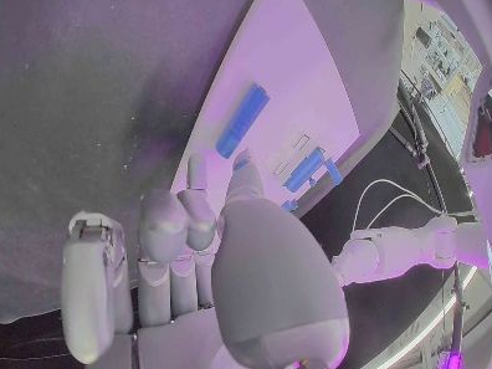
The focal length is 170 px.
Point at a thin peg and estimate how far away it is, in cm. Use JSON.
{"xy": [242, 119], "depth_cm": 11.4}
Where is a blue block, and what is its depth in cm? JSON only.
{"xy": [305, 169], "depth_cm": 20.0}
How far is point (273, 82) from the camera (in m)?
0.109
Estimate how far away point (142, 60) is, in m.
0.066
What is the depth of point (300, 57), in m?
0.099
